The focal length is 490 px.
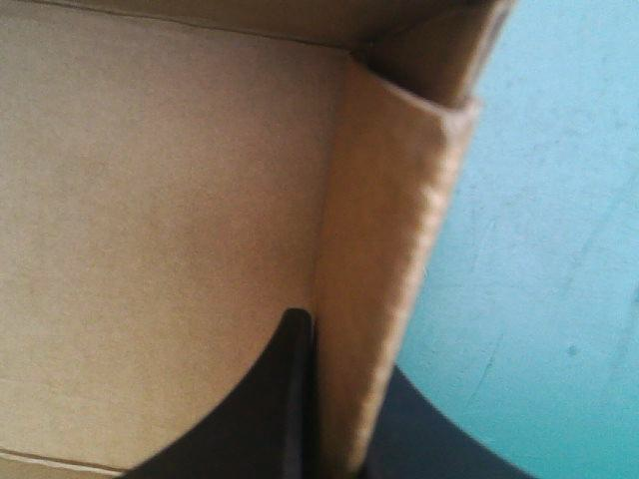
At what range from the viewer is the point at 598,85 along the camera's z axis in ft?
0.717

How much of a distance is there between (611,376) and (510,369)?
0.044 meters

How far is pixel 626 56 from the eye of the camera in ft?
0.711

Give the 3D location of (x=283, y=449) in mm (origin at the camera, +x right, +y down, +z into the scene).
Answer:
(-5, 31, 65)

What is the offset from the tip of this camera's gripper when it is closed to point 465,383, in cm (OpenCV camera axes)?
(6.8, 4.6, 11.0)

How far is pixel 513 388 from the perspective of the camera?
23.0 centimetres

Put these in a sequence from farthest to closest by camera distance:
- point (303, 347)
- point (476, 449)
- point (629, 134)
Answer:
point (629, 134) → point (303, 347) → point (476, 449)

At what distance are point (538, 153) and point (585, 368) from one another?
100 mm

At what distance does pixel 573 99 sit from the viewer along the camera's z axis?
22.0cm

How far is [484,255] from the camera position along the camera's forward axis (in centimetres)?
22.8

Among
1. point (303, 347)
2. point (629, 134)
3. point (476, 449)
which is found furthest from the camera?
point (629, 134)

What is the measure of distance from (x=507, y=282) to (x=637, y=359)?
6.6 cm

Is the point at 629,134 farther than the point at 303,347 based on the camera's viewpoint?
Yes

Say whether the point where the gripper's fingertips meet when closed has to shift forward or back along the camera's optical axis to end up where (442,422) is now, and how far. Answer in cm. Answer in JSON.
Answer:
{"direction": "back", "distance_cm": 4.8}

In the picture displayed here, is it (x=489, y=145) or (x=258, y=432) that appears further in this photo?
(x=489, y=145)

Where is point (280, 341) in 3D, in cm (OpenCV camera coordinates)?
(-0.8, 2.5, 10.0)

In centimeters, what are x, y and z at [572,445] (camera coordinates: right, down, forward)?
(11.7, 10.6, 22.9)

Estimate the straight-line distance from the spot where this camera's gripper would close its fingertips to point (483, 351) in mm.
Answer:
136

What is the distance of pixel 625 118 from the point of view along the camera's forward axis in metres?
0.218

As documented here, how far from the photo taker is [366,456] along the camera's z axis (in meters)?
0.065

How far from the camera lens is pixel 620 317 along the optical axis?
22.3 centimetres

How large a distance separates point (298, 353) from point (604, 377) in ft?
0.632

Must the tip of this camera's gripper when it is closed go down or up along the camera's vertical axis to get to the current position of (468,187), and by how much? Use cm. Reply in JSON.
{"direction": "up", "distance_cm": 4.6}

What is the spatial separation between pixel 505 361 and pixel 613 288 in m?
0.058

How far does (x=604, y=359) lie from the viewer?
0.225 meters

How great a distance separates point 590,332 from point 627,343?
0.017m
